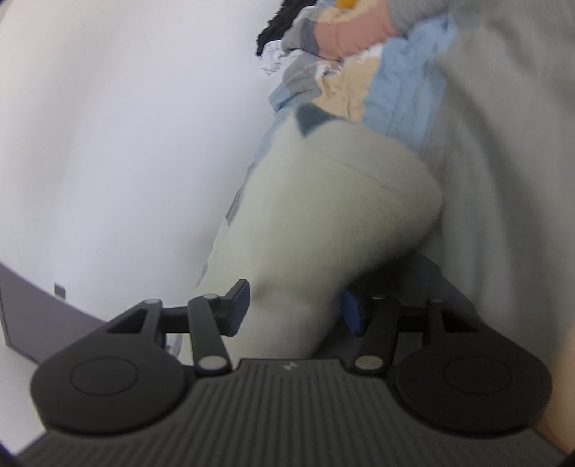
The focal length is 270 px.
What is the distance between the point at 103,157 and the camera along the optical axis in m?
1.009

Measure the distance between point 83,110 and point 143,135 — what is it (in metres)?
0.378

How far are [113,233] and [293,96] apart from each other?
1142 mm

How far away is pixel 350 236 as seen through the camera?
130 millimetres

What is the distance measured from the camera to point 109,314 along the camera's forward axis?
1268 millimetres

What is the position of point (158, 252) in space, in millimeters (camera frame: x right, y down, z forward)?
(-696, 137, 1243)

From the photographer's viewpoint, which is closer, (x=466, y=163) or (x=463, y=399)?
(x=463, y=399)

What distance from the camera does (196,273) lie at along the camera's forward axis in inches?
52.83

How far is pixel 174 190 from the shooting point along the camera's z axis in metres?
1.173

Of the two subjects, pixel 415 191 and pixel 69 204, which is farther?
pixel 69 204

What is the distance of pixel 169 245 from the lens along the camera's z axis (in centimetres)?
125.0

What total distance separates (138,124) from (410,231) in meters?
1.268

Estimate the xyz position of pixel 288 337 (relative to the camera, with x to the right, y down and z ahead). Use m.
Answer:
(-0.003, 0.061, 0.135)

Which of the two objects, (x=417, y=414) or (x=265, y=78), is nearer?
(x=417, y=414)

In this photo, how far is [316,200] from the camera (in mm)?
141

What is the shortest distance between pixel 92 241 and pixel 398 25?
1.510 meters

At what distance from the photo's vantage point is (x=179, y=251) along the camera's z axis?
1277mm

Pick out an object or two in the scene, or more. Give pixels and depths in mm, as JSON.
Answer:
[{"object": "fleece", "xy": [334, 216], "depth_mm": 135}]
